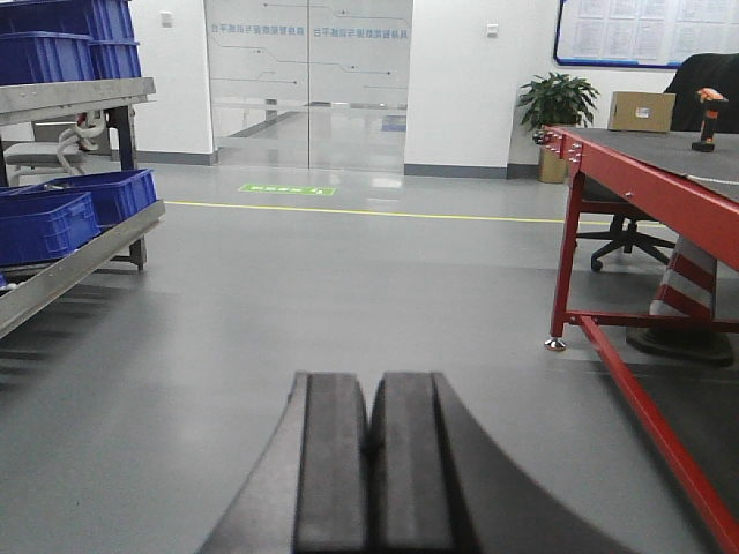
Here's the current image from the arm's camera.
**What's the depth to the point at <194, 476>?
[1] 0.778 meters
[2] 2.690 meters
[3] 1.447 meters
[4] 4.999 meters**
3

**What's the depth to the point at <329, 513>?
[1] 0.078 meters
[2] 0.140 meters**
1

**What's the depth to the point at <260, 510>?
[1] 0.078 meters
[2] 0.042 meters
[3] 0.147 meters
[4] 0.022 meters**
1

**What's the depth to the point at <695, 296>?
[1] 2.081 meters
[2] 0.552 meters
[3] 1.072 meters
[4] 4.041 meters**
1

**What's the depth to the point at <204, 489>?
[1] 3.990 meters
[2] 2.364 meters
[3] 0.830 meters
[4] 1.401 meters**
4

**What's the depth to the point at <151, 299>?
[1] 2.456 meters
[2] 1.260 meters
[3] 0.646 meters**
1

